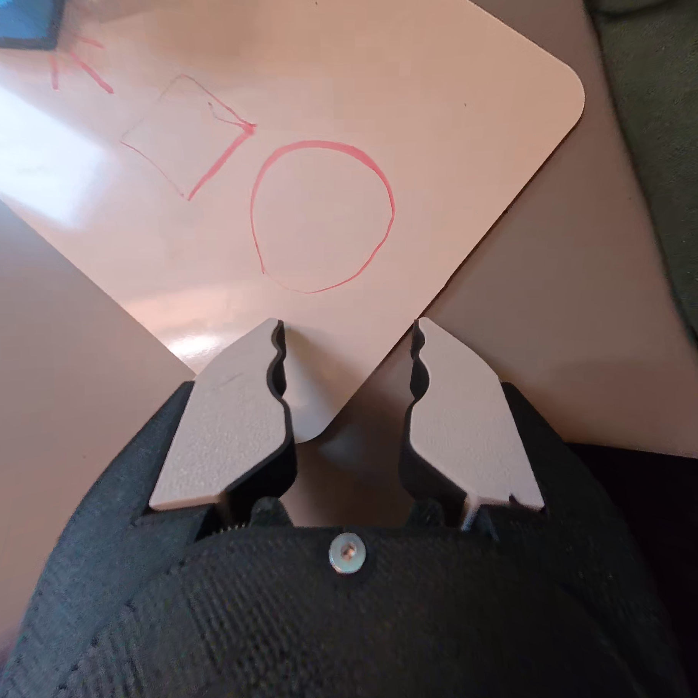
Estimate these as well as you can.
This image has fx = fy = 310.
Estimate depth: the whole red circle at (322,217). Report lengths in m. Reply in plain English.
The estimated depth of the whole red circle at (322,217) from the camera is 0.151 metres.
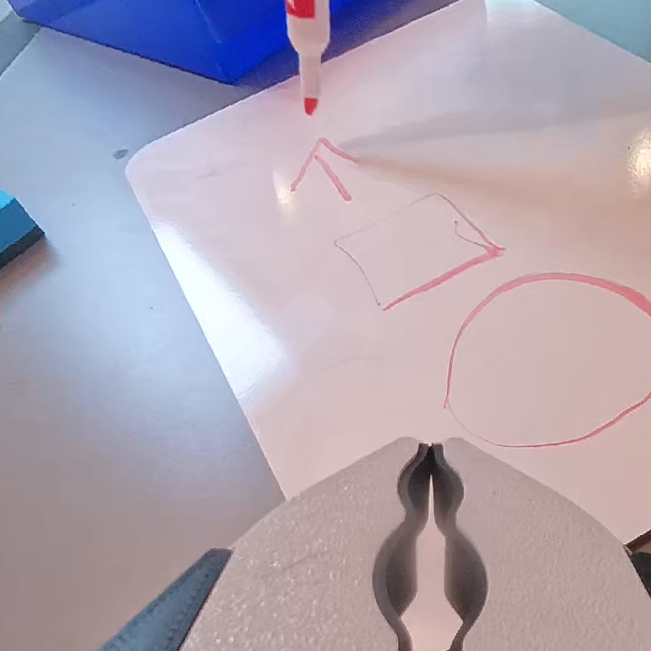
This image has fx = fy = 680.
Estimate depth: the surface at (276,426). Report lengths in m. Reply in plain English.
The estimated depth of the surface at (276,426) from the camera is 0.231 metres.
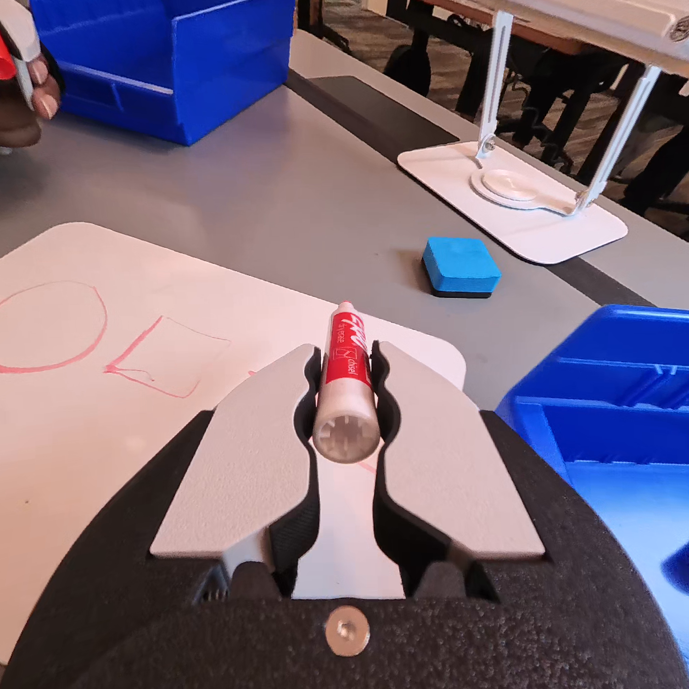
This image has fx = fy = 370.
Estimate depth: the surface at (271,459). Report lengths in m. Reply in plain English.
The estimated depth of the surface at (271,459) from the camera is 0.079 metres.
